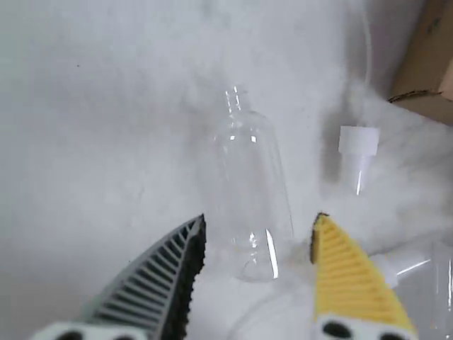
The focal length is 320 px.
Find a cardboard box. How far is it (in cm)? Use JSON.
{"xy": [422, 90], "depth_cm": 16.4}
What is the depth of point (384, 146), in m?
0.210
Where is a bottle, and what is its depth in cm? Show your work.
Location: (253, 224)
Endpoints: (252, 110), (252, 281)
Size in pixels = 281 - 110 = 171 px
Physical size ≈ 11.6 cm
Distance = focal length * physical size / size in pixels = 320 * 11.6 / 171 = 21.7 cm
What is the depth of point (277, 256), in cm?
21.9
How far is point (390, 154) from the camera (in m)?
0.210
